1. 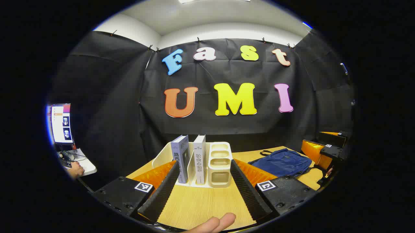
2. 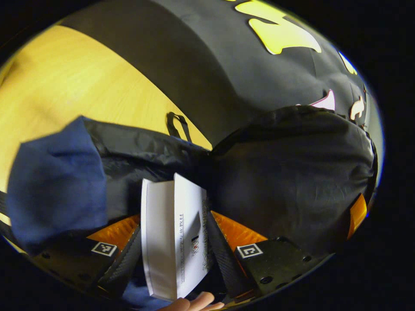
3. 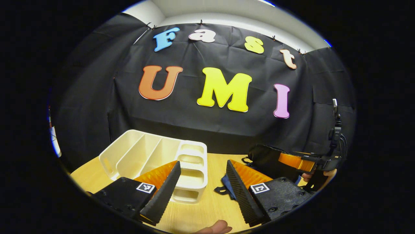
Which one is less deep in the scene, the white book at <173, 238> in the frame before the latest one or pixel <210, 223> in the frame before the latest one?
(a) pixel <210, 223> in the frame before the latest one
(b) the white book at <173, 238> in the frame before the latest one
b
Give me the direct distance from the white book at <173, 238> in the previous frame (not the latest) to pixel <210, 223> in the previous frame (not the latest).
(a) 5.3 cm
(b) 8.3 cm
a
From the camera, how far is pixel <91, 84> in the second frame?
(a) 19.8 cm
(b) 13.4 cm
b
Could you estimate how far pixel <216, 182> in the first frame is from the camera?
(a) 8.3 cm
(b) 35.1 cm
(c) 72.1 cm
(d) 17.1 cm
b
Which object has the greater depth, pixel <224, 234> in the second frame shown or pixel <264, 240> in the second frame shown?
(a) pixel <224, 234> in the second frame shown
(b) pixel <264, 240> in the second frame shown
a
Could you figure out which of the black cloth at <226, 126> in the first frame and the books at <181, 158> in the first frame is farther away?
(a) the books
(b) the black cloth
b
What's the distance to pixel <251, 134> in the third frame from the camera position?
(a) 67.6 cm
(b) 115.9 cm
a
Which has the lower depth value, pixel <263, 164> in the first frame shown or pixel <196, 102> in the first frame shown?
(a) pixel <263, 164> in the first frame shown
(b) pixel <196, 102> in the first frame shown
a
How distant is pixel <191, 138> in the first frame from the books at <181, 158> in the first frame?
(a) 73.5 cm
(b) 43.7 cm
b
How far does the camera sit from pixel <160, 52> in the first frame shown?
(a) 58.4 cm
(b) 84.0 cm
b
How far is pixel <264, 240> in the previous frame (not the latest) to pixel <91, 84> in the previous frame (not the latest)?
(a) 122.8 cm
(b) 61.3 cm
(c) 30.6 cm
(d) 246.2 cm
c
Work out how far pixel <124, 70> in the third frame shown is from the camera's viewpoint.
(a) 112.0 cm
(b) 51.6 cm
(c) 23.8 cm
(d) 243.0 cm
b
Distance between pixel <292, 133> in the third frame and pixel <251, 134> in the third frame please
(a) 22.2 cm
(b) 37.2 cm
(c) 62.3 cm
b
